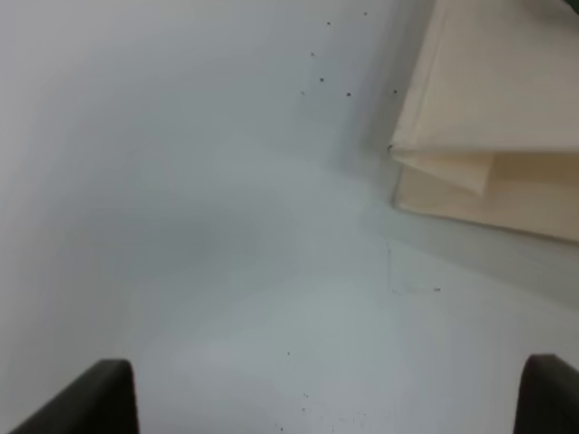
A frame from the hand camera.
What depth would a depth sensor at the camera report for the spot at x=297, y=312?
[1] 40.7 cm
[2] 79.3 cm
1
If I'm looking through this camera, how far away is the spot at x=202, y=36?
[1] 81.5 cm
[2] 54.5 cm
2
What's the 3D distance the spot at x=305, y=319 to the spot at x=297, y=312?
0.7 cm
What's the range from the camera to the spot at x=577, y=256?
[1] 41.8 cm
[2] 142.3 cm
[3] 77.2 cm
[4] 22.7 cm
1
